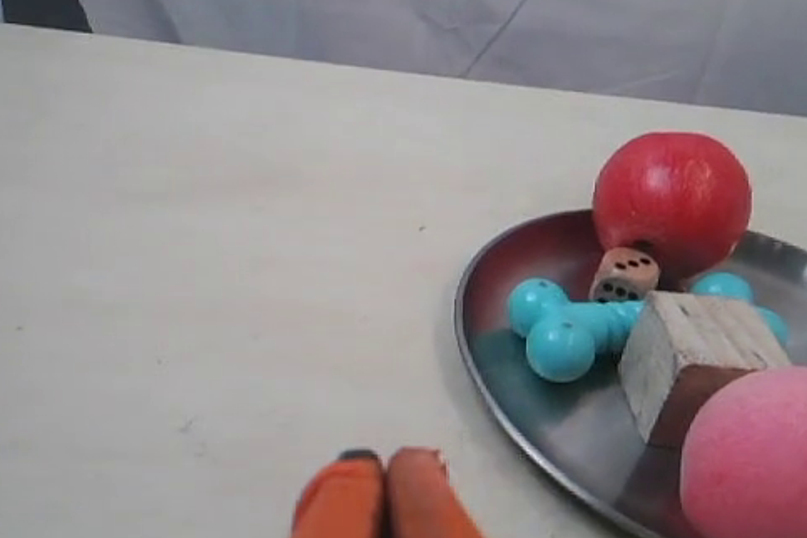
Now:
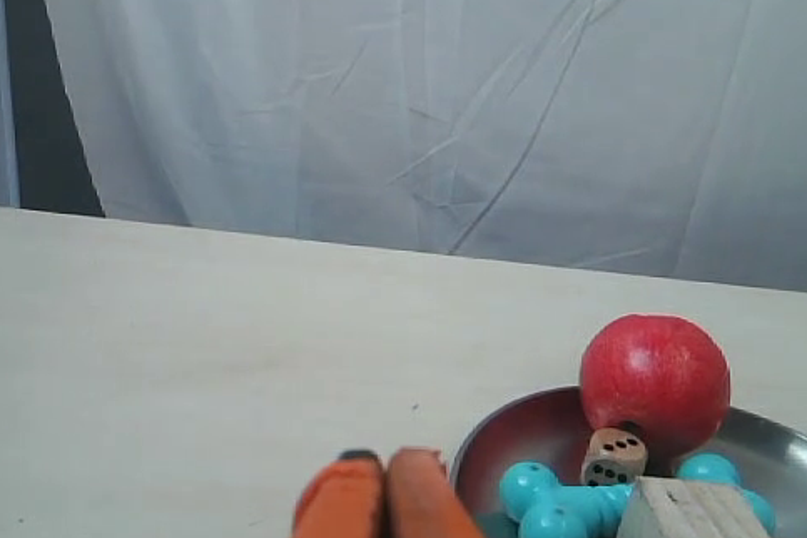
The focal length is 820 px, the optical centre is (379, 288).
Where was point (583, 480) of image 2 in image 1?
[593, 297]
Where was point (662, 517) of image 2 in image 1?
[673, 329]
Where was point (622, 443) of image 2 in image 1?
[634, 262]
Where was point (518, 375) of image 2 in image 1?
[529, 198]
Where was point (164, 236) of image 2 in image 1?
[156, 53]
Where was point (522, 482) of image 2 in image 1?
[530, 298]
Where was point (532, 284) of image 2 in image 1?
[545, 108]
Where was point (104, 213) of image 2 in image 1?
[91, 28]
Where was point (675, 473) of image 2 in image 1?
[688, 290]
